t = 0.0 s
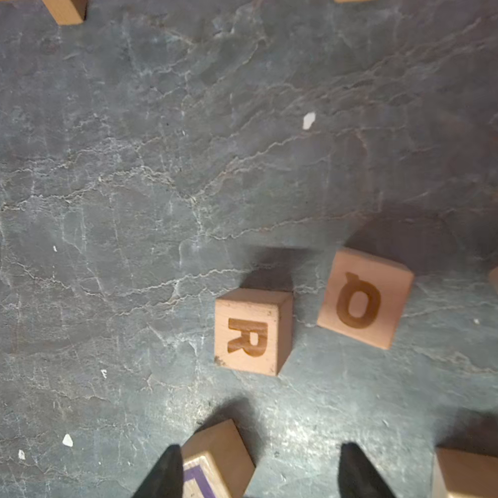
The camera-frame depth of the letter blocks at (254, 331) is 0.148 m.
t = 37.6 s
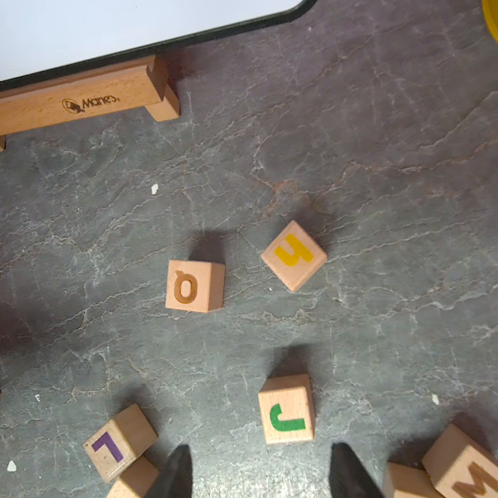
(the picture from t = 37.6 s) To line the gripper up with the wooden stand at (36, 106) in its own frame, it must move 0.081 m up.
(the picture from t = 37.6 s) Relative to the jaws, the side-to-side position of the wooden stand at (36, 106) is 0.139 m left.
